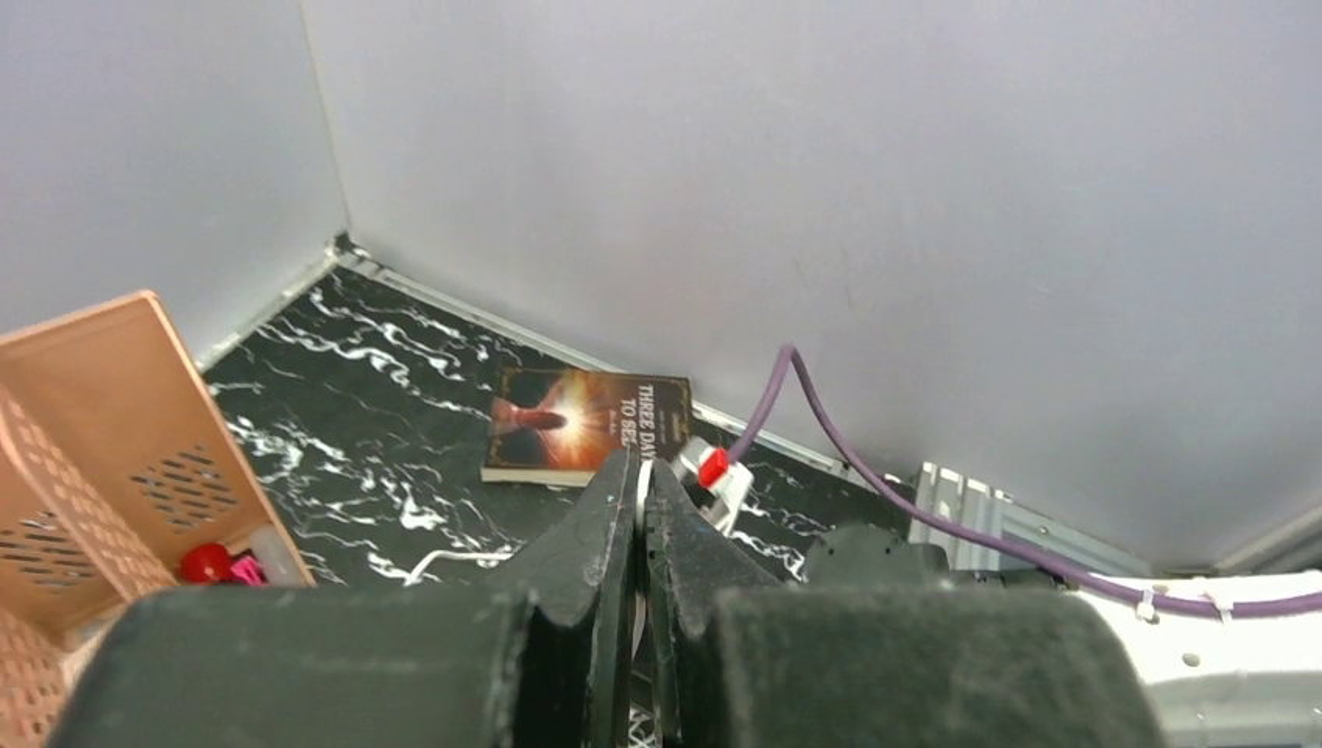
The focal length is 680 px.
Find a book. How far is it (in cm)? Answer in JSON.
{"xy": [571, 413], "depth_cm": 69.7}
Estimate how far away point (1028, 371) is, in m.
0.59
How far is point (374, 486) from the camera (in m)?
0.63
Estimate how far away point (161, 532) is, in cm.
50.2
